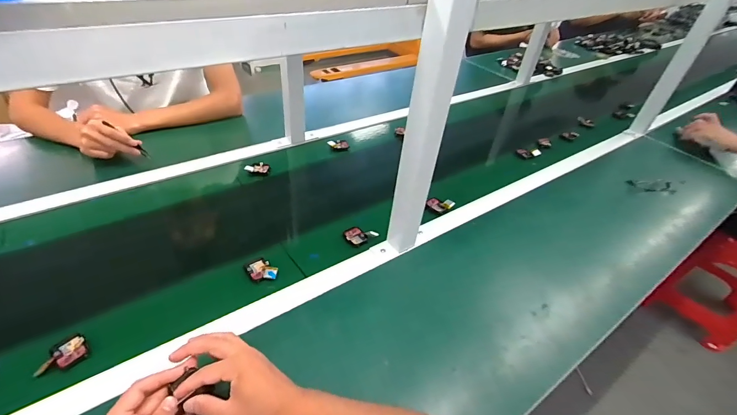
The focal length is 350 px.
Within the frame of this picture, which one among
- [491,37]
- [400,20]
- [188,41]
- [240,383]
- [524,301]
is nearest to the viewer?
[188,41]

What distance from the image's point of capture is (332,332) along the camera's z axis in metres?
0.514

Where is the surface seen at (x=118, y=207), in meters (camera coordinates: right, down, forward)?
(-0.805, 0.000, 1.114)

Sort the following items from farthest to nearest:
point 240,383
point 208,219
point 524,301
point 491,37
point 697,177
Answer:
point 491,37
point 208,219
point 697,177
point 524,301
point 240,383

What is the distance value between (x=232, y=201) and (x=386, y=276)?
0.835 m

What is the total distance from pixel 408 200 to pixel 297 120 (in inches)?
16.26

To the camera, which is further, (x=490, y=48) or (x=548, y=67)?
(x=490, y=48)

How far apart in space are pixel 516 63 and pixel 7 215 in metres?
1.543

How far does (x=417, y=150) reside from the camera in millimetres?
518

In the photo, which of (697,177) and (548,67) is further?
(548,67)

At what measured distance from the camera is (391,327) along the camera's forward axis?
545 mm

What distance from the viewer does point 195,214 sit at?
1206mm

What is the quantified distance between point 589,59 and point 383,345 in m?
1.561

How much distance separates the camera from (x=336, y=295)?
1.836ft

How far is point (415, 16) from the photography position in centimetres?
42.4

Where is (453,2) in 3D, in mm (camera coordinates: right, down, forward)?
(92, -224, 388)

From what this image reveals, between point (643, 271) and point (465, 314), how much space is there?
0.488 m

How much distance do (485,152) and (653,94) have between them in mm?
754

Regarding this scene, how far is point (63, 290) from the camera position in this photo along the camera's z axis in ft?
2.062

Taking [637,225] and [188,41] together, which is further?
[637,225]

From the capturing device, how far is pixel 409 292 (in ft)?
2.049

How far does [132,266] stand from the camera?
2.357 feet

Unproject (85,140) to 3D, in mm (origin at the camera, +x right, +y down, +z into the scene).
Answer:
(-589, -140, 717)
